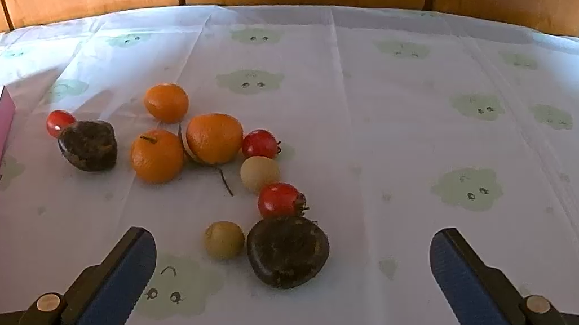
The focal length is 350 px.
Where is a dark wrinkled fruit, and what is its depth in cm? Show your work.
Pixel: (288, 250)
Endpoints: (248, 259), (328, 243)
Size in pixels = √((328 - 248)² + (259 - 243)²) = 82 px
True size ≈ 4.5 cm
Depth = focal length × true size / size in pixels = 350 × 4.5 / 82 = 19.2 cm
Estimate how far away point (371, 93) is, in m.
0.325
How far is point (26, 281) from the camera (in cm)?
16.1
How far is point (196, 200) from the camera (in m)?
0.228
